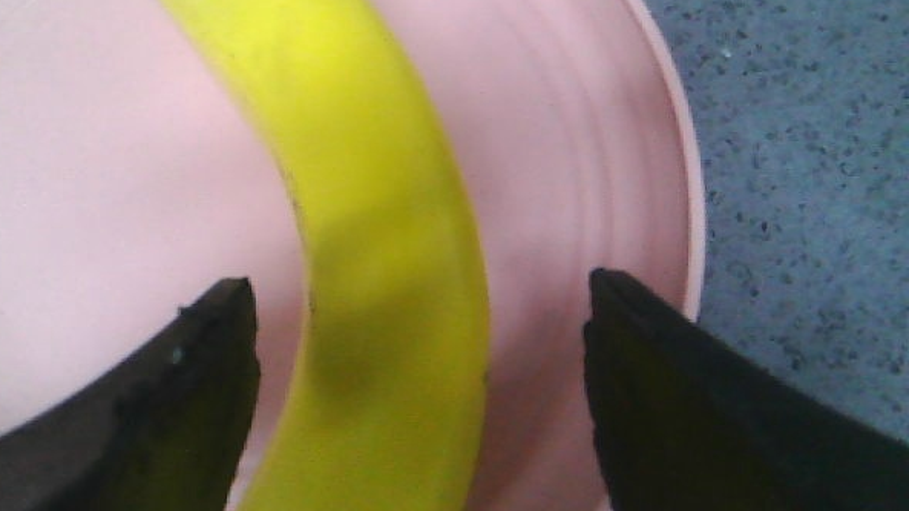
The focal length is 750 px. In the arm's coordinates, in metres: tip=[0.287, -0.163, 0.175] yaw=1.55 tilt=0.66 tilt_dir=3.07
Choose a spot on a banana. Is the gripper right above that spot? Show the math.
Banana: pixel (368, 459)
Spot straight below the gripper: (408, 366)
Error right in the picture ≈ -0.007 m
Error up in the picture ≈ -0.016 m
Picture right, in the arm's axes = (cos(yaw), sin(yaw)) = (cos(1.55), sin(1.55)) = (0.021, 1.000)
Picture up, in the arm's axes = (-sin(yaw), cos(yaw)) = (-1.000, 0.021)
Move = error right × picture right + error up × picture up = -0.007 × (0.021, 1.000) + (-0.016) × (-1.000, 0.021) = (0.016, -0.007) m
Goal = tip + move = (0.287, -0.163) + (0.016, -0.007) = (0.303, -0.170) m
Distance to move = √(0.016² + (-0.007)²) = 0.017 m
Lined up (within 0.02 m)? 0.017 < 0.02, so yes
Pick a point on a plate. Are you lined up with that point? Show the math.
Plate: pixel (103, 186)
Spot straight below the gripper: (408, 366)
Error right in the picture ≈ -0.071 m
Error up in the picture ≈ 0.040 m
Picture right, in the arm's axes = (cos(yaw), sin(yaw)) = (cos(1.55), sin(1.55)) = (0.021, 1.000)
Picture up, in the arm's axes = (-sin(yaw), cos(yaw)) = (-1.000, 0.021)
Move = error right × picture right + error up × picture up = -0.071 × (0.021, 1.000) + 0.040 × (-1.000, 0.021) = (-0.041, -0.070) m
Goal = tip + move = (0.287, -0.163) + (-0.041, -0.070) = (0.246, -0.233) m
Distance to move = √((-0.041)² + (-0.070)²) = 0.081 m
Lined up (within 0.02 m)? 0.081 ≥ 0.02, so no
